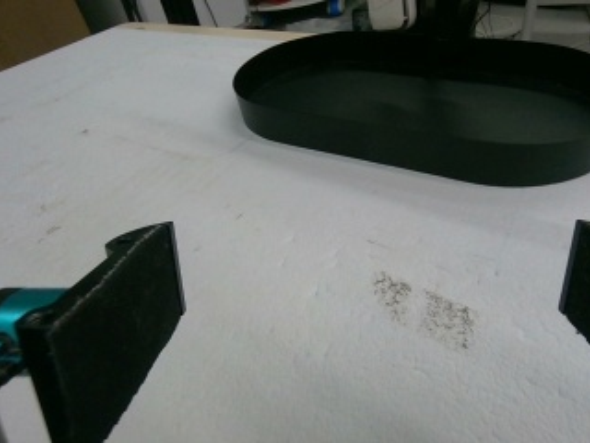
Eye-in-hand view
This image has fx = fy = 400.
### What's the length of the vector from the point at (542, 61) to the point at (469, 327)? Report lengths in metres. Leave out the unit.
0.249

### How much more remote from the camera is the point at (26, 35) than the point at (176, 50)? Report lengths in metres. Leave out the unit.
1.121

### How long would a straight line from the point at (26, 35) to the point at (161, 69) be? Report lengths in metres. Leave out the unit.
1.566

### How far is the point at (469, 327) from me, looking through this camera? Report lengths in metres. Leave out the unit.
0.165

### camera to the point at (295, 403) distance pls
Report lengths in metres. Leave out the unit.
0.154

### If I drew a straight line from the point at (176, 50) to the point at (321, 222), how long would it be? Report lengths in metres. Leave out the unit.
0.403

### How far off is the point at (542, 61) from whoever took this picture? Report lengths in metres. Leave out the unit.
0.299

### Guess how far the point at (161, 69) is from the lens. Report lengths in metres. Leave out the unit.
0.481

